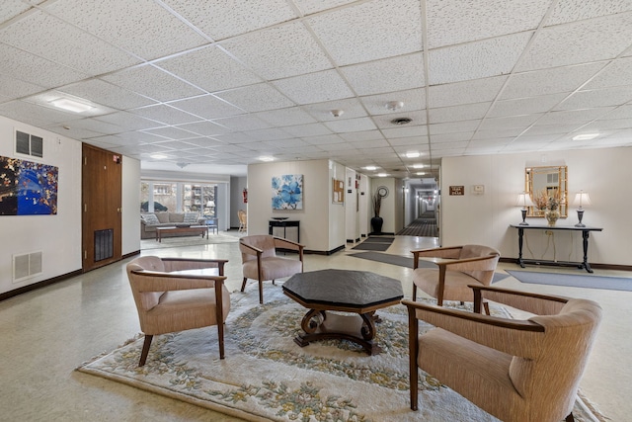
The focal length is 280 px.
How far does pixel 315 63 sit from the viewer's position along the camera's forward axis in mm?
2434

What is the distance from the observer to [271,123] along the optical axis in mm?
4141

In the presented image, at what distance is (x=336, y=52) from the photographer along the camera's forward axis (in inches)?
89.0

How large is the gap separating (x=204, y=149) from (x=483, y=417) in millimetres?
6149

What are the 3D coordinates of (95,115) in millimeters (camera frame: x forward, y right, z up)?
(3744, -2935, 1274)

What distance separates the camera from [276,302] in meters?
3.57

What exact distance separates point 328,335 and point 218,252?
19.4 ft

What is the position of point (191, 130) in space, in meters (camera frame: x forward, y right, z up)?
(4.55, -2.02, 1.29)

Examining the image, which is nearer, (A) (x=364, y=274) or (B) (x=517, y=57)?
(B) (x=517, y=57)

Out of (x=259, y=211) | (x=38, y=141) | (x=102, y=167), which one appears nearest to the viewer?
(x=38, y=141)

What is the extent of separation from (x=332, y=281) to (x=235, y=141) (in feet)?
11.8

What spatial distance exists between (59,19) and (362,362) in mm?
3216

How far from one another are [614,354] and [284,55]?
377 cm

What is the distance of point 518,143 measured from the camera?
5418 mm

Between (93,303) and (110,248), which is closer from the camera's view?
(93,303)

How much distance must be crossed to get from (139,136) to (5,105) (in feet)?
5.50

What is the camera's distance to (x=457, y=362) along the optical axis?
59.4 inches

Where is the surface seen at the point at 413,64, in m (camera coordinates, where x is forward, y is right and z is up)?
(2.45, 0.84, 1.27)

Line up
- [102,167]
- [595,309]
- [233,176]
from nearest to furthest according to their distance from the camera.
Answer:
[595,309], [102,167], [233,176]

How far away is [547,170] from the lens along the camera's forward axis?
19.8 ft

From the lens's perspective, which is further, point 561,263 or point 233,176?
point 233,176

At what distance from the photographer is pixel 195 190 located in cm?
1355

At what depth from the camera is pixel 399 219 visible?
12984 millimetres
